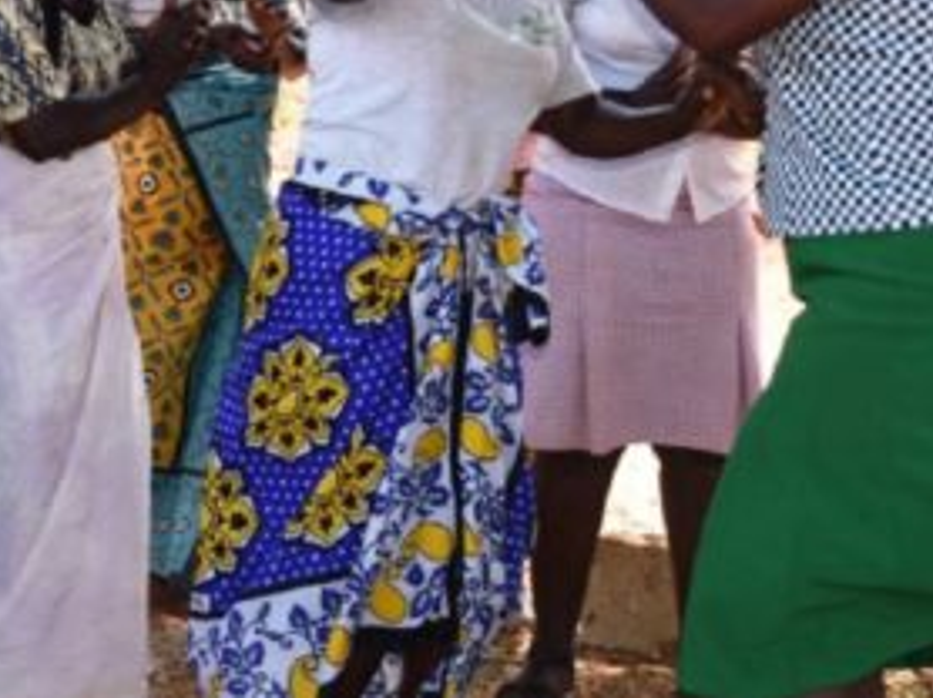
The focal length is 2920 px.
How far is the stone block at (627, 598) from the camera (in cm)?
592.6
